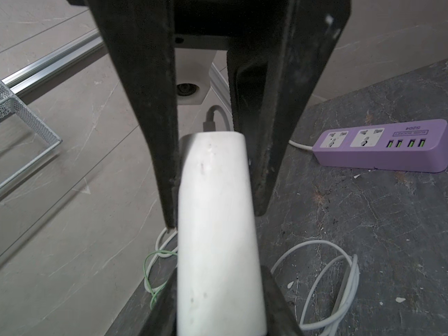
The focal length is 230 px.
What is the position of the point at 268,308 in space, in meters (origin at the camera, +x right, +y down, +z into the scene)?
(0.014, 0.040, 0.074)

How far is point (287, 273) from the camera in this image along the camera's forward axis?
0.942 ft

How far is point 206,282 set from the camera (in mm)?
68

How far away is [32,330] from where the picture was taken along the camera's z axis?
0.419 metres

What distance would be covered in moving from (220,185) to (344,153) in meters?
0.304

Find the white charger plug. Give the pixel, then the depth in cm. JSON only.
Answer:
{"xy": [217, 249], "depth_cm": 7.0}

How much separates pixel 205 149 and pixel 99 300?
1.752 feet

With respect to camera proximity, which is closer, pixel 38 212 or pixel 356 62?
pixel 38 212

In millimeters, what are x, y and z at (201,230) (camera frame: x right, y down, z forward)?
(-7, 18, 72)

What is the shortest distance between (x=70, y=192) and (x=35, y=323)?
0.215 meters

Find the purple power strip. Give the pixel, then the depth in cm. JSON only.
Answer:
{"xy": [386, 146], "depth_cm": 28.1}

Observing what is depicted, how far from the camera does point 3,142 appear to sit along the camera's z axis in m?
0.412

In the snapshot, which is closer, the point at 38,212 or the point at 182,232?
the point at 182,232

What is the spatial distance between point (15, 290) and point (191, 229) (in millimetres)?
516

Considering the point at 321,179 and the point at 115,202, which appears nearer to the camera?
the point at 321,179

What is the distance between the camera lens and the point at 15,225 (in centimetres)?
41.4

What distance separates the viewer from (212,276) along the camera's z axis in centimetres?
6.8

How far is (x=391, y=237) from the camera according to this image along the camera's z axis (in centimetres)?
23.9

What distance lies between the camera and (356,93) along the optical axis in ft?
1.509
